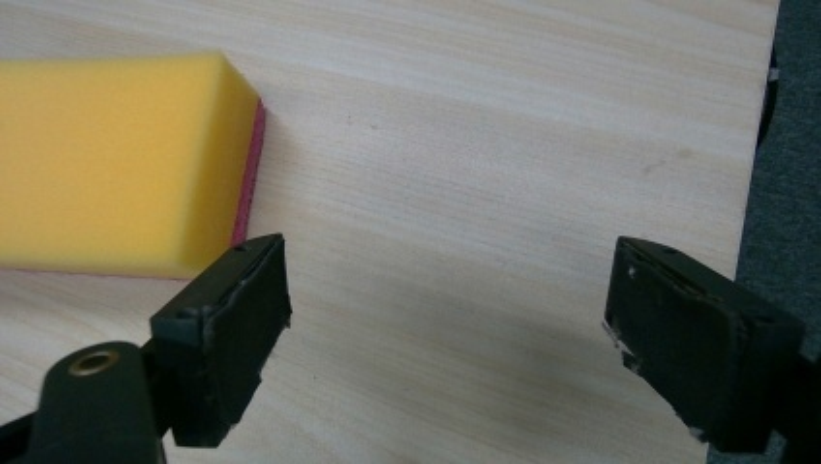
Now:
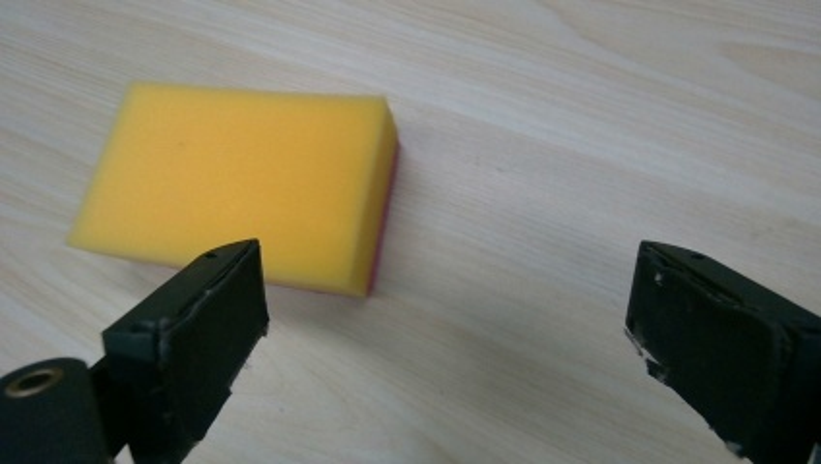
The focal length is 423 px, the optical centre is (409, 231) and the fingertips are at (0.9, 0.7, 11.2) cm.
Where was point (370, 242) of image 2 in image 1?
[217, 215]
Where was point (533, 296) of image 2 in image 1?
[412, 261]
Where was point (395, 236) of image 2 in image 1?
[263, 211]
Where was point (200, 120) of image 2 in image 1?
[20, 97]
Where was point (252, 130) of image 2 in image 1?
[77, 103]
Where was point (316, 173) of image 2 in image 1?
[145, 142]
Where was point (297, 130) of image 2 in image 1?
[124, 97]
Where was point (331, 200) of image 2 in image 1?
[161, 171]
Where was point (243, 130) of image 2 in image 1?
[67, 104]
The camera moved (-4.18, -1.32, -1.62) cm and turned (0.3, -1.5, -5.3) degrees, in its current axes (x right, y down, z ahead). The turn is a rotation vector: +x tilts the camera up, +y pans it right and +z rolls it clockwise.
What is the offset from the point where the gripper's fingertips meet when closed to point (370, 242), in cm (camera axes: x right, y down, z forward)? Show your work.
Match in image 1: (217, 215)
Lens distortion: small
Without the rotation = (217, 215) rotated by (-0.3, 1.5, 5.3) degrees = (232, 200)
Shift in x = 232 - 370 = -138 px
Pixels from centre = 232 - 409 = -177 px
Depth = (focal length * move right - pixels from centre * move ahead) / shift = (423 * (-4.18) - (-177) * (-1.62)) / (-138) = (-1768.14 - 286.74) / (-138) = -2054.88 / (-138) = 14.9 cm
Right of the camera = (x - centre x) * depth / focal length = (370 - 409) * 14.9 / 423 = -1.4 cm
Down from the camera = (y - centre y) * depth / focal length = (242 - 231) * 14.9 / 423 = 0.4 cm
Offset = (right, down, depth) - fingertips = (-1.4, 0.4, 14.9) - (0.9, 0.7, 11.2) = (-2.3, -0.3, 3.7) cm
Between the fingers? no
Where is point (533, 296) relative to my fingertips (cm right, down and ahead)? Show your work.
Match in image 1: (412, 261)
Lens distortion: small
Without the rotation = (412, 261) rotated by (-0.3, 1.5, 5.3) degrees = (420, 264)
Shift in x = 420 - 533 = -113 px
Pixels from centre = 420 - 409 = 11 px
Depth = (focal length * move right - pixels from centre * move ahead) / shift = (423 * (-4.18) - 11 * (-1.62)) / (-113) = (-1768.14 - (-17.82)) / (-113) = -1750.32 / (-113) = 15.5 cm
Right of the camera = (x - centre x) * depth / focal length = (533 - 409) * 15.5 / 423 = 4.5 cm
Down from the camera = (y - centre y) * depth / focal length = (296 - 231) * 15.5 / 423 = 2.4 cm
Offset = (right, down, depth) - fingertips = (4.5, 2.4, 15.5) - (0.9, 0.7, 11.2) = (3.6, 1.7, 4.3) cm
Between the fingers? no
